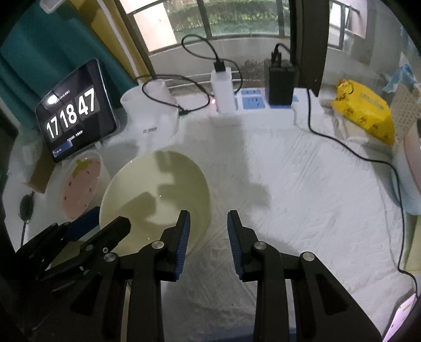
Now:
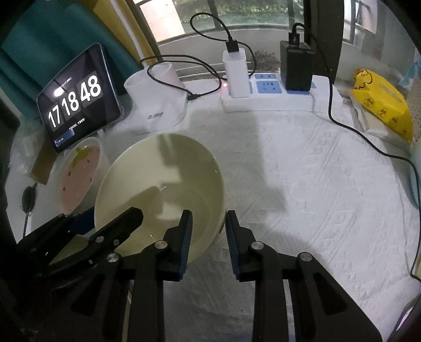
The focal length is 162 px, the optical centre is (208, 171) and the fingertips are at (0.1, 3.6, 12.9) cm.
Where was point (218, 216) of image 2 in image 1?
[207, 222]
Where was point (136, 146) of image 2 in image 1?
[136, 161]
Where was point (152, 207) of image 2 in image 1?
[148, 214]
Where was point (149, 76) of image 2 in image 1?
[144, 93]
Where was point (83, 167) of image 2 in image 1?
[83, 178]
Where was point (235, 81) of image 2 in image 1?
[222, 99]
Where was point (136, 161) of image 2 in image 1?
[135, 173]
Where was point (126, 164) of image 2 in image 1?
[126, 176]
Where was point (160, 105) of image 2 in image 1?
[154, 120]
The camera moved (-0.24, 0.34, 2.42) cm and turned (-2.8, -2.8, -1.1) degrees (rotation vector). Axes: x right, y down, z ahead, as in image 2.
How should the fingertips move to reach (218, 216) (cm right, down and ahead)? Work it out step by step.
Match in image 1: (207, 222)
Lens distortion: small
With the camera's turn undone = (207, 222) rotated by (2.8, 2.8, 1.1) degrees = (214, 214)
Shift in x = 214 - 218 = -4 px, too small to triangulate
Depth by eye: about 11.8 cm
Right of the camera = (x - centre x) * depth / focal length = (218 - 208) * 11.8 / 162 = 0.7 cm
Down from the camera = (y - centre y) * depth / focal length = (216 - 171) * 11.8 / 162 = 3.3 cm
Offset = (right, down, depth) - fingertips = (0.7, 3.3, 11.8) - (0.1, 3.6, 12.9) = (0.6, -0.3, -1.1) cm
Between the fingers? yes
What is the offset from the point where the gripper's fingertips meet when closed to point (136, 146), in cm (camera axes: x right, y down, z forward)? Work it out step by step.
Match in image 1: (136, 161)
Lens distortion: small
With the camera's turn undone = (136, 161) rotated by (2.8, 2.8, 1.1) degrees = (145, 152)
Shift in x = 145 - 136 = 9 px, too small to triangulate
Depth by eye: about 14.4 cm
Right of the camera: about -6.9 cm
Down from the camera: about -2.5 cm
Offset = (right, down, depth) - fingertips = (-6.9, -2.5, 14.4) - (0.1, 3.6, 12.9) = (-7.0, -6.1, 1.5) cm
Between the fingers? no
